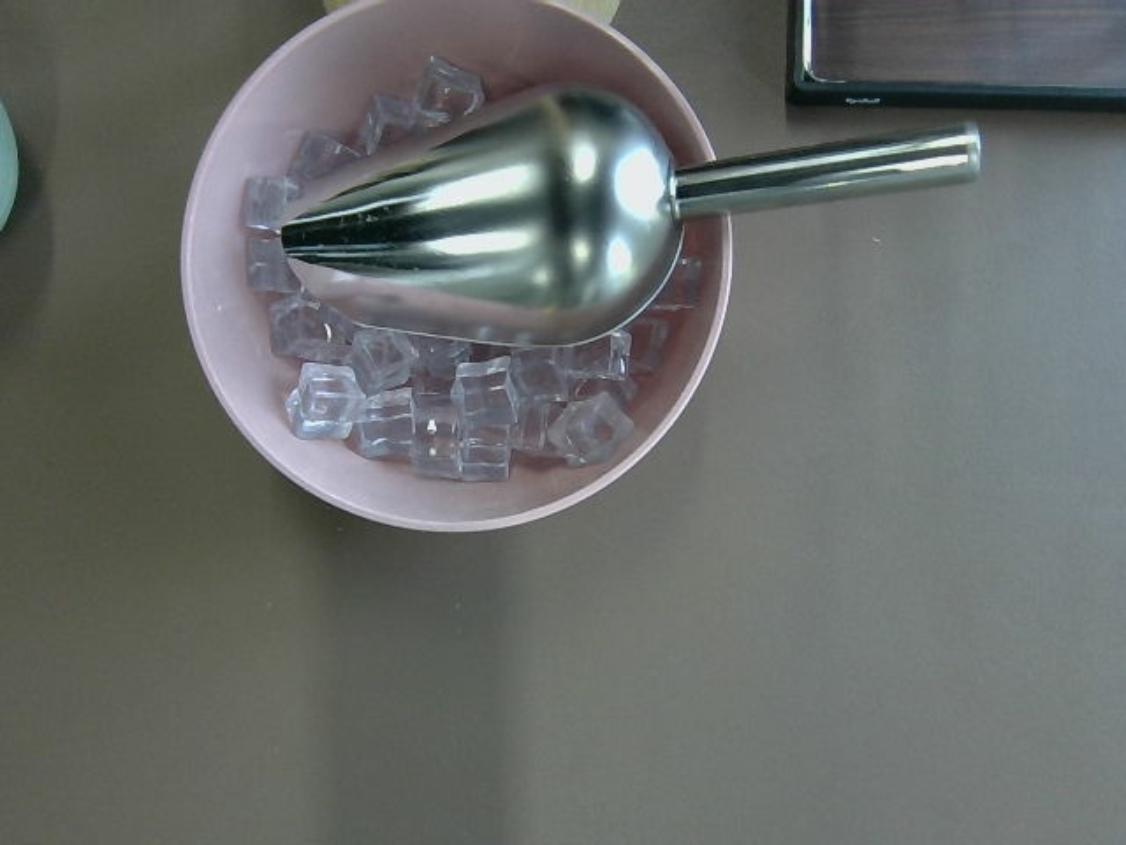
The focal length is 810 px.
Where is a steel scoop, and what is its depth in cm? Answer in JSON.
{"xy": [525, 227], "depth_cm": 28.2}
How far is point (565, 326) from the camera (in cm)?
29.7
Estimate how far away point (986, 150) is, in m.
0.385
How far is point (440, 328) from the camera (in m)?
0.315
